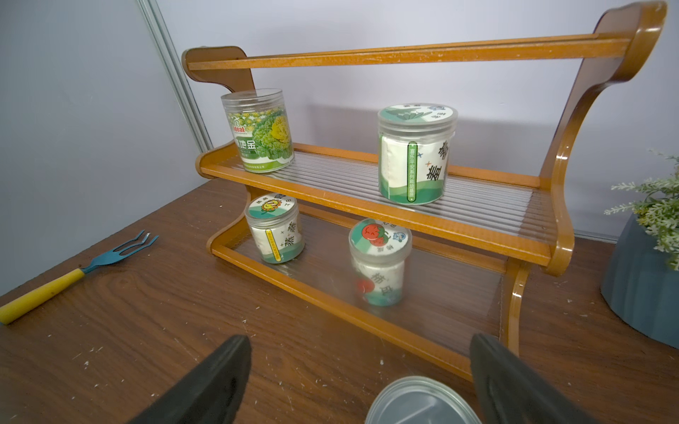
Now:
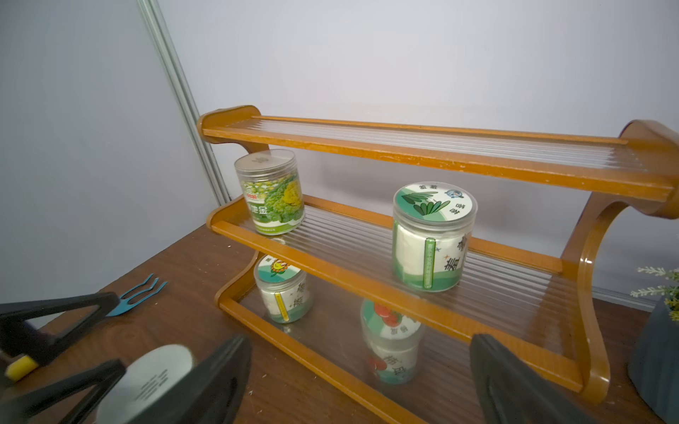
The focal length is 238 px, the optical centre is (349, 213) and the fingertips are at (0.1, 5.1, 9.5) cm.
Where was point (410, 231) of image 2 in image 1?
[393, 138]
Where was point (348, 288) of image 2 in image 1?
[335, 205]
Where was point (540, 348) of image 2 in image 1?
[514, 235]
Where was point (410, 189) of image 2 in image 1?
[394, 108]
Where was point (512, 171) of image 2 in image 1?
[486, 51]
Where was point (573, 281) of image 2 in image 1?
[548, 184]
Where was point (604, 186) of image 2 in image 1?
[569, 50]
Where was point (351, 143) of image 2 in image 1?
[335, 53]
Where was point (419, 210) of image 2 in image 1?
[402, 117]
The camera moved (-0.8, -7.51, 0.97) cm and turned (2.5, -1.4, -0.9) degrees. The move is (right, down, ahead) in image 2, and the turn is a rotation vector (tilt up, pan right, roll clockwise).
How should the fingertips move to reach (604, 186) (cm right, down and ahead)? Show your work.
In image 1: (569, 50)
Lens distortion: small
Corrected for the turn = (569, 50) rotated by (-2.5, 1.4, 0.9) degrees = (576, 65)
Shift in y = 65 - 186 = -121 px
Pixels from centre = 65 - 213 = -148 px
Depth = (focal length * move down - pixels from centre * move ahead) / shift = (238 * (-7.51) - (-148) * 0.97) / (-121) = (-1787.38 - (-143.56)) / (-121) = -1643.82 / (-121) = 13.6 cm
Right of the camera = (x - centre x) * depth / focal length = (604 - 349) * 13.6 / 238 = 14.6 cm
Down from the camera = (y - centre y) * depth / focal length = (186 - 213) * 13.6 / 238 = -1.5 cm
Offset = (right, down, depth) - fingertips = (14.6, -1.5, 13.6) - (0.1, 5.1, 9.5) = (14.5, -6.6, 4.1) cm
Would the fingertips close on that exact spot? no
